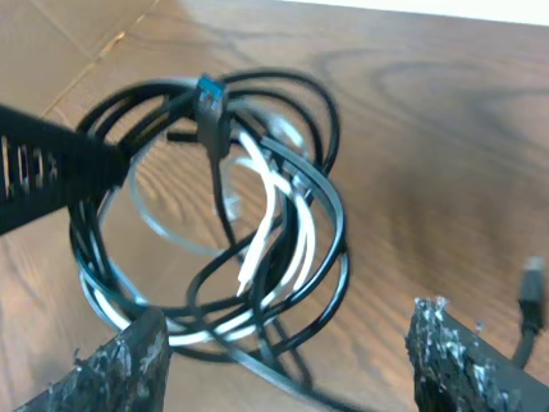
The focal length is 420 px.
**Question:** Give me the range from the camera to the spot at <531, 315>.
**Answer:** 26.6 cm

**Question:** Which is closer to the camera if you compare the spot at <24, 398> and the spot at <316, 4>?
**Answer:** The spot at <24, 398>

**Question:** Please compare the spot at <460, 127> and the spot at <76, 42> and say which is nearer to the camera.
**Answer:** The spot at <460, 127>

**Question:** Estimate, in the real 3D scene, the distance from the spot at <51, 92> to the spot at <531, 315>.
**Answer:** 84.7 cm

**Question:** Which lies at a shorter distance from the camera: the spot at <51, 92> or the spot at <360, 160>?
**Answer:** The spot at <360, 160>

